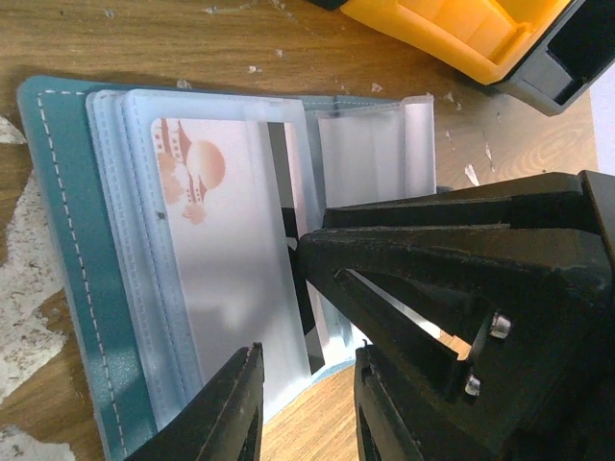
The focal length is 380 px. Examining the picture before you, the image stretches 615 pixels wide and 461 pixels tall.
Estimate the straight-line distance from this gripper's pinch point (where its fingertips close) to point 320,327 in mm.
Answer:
37

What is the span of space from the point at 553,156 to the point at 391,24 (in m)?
0.33

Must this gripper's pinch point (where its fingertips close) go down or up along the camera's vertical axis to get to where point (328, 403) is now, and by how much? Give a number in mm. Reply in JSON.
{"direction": "down", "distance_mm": 32}

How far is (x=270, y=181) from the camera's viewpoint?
11.7 cm

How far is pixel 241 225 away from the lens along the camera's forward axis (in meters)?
0.11

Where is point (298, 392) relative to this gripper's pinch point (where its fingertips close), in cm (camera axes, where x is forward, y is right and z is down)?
(2.7, -0.3, 1.7)

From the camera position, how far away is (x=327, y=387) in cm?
14.6

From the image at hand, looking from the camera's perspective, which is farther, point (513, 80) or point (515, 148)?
point (515, 148)

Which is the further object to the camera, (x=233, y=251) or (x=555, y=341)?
(x=233, y=251)

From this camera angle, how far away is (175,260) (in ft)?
0.30

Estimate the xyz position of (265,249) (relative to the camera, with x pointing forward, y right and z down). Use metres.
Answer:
(0.114, -0.012, 0.004)

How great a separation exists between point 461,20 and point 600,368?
0.14 m

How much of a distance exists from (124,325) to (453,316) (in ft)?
0.35

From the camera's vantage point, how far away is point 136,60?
10.0cm

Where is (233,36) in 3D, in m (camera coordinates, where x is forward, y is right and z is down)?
(0.121, -0.023, -0.064)

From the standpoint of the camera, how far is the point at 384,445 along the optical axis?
0.07m

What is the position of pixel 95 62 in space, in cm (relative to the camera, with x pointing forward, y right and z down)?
(9.3, -5.3, -4.3)

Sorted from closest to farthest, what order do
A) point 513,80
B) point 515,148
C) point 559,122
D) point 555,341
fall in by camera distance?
point 555,341 → point 513,80 → point 515,148 → point 559,122

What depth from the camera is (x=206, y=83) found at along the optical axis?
0.11m

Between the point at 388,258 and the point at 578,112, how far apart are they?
19.58 inches

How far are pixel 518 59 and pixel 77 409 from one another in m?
0.23

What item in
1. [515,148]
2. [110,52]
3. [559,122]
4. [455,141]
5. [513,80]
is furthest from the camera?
[559,122]

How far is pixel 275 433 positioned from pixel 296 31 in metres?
0.14

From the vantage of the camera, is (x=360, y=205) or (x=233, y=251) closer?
(x=233, y=251)

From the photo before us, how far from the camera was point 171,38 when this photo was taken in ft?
0.35

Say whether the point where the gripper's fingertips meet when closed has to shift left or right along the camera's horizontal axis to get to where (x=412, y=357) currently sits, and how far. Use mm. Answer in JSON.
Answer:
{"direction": "right", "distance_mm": 30}

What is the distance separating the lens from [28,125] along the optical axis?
0.261 feet
